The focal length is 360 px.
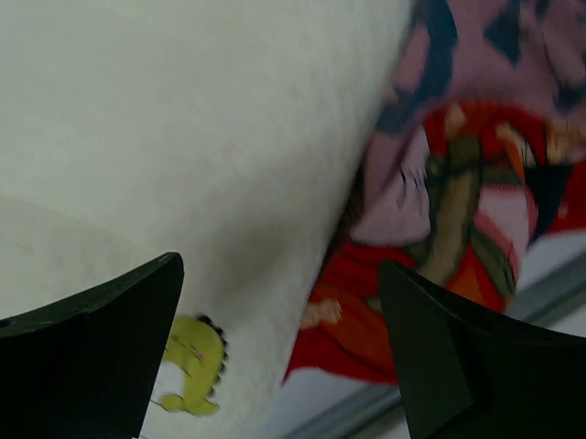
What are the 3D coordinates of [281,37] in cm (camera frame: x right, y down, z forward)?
(-0.6, -10.1, 19.6)

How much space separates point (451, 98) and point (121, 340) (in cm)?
24.1

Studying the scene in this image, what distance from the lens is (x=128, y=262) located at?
0.641 feet

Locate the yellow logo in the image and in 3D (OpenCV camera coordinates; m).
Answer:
(192, 370), at (-0.056, 0.082, 0.198)

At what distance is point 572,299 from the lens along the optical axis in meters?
0.343

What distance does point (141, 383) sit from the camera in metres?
0.113

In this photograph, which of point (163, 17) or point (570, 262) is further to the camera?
point (570, 262)

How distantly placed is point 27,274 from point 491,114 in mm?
322

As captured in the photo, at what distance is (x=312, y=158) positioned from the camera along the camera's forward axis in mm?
203

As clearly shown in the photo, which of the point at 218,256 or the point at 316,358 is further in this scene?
the point at 316,358

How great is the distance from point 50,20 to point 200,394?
0.741 feet

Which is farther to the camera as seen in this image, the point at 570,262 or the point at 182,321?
the point at 570,262

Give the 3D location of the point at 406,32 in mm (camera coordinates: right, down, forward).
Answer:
(70, -118, 220)

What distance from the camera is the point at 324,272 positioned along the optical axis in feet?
0.766

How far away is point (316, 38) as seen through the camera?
198 mm

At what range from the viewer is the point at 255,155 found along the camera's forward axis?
0.198 m

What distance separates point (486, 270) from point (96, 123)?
245mm

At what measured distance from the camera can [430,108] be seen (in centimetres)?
23.6
